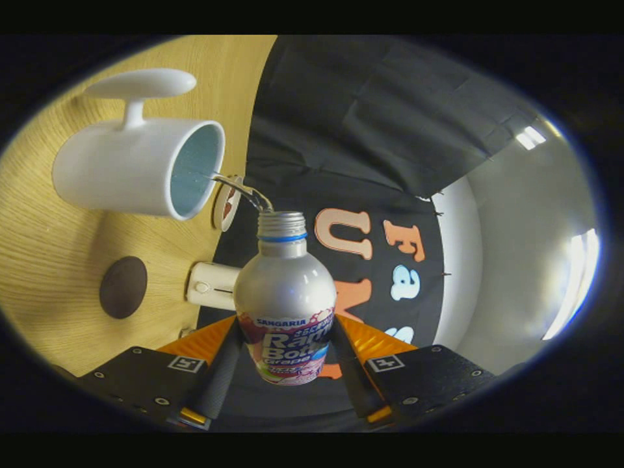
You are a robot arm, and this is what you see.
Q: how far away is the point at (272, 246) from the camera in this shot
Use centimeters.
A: 10.9
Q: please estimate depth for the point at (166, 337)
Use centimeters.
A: 32.7
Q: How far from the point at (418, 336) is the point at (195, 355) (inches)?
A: 45.6
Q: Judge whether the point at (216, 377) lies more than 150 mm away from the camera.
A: No.
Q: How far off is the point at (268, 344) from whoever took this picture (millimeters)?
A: 108
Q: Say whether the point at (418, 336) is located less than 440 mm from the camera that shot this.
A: No.
